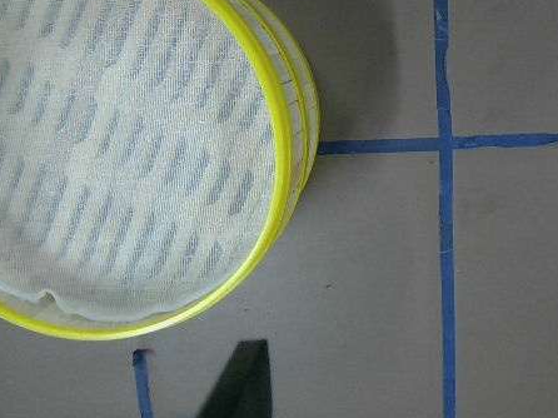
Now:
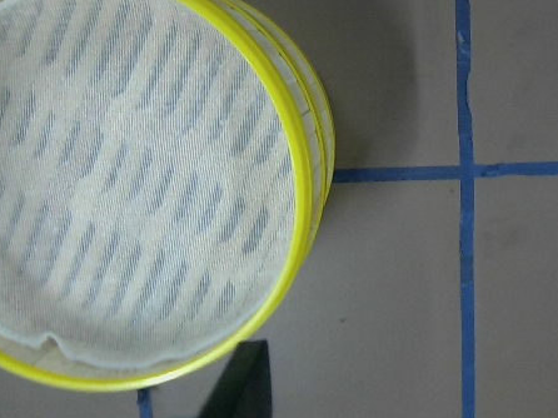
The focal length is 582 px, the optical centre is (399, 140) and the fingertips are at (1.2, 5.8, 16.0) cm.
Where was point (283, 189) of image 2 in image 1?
[266, 154]
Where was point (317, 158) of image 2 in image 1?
[298, 125]
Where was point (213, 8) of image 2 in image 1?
out of view
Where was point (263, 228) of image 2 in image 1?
[247, 191]
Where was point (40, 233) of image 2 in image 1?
[38, 196]
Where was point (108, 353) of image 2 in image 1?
[102, 308]
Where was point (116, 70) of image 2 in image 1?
[109, 42]
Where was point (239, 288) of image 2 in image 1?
[225, 247]
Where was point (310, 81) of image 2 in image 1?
[294, 56]
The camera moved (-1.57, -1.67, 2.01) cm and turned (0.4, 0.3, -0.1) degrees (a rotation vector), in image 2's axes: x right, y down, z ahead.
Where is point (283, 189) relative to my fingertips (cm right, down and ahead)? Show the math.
In image 1: (266, 154)
Lens distortion: small
With the camera's turn undone = (266, 154) rotated by (-0.4, -0.3, 0.1) degrees = (263, 158)
Parallax in y = 158 − 189 = -31 px
Pixels from centre = 158 − 140 = 18 px
Depth = (focal length × move down − pixels from centre × move ahead) / parallax = (582 × (-1.67) − 18 × 2.01) / (-31) = (-971.94 − 36.18) / (-31) = -1008.12 / (-31) = 32.5 cm
Right of the camera = (x − centre x) × depth / focal length = (283 − 399) × 32.5 / 582 = -6.5 cm
Down from the camera = (y − centre y) × depth / focal length = (189 − 140) × 32.5 / 582 = 2.7 cm
From the fingertips = (right, down, depth) − fingertips = (-6.5, 2.7, 32.5) − (1.2, 5.8, 16.0) = (-7.7, -3.1, 16.5) cm
Would the fingertips close on that exact spot? no
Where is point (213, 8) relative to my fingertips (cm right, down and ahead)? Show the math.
In image 1: out of view, so can't triangulate
Estimated depth ≈ 27.0 cm
Right of the camera = (x − centre x) × depth / focal length = (213 − 399) × 27.0 / 582 = -8.6 cm
Down from the camera = (y − centre y) × depth / focal length = (8 − 140) × 27.0 / 582 = -6.1 cm
From the fingertips = (right, down, depth) − fingertips = (-8.6, -6.1, 27.0) − (1.2, 5.8, 16.0) = (-9.8, -11.9, 11.0) cm
Would the fingertips close on that exact spot? no
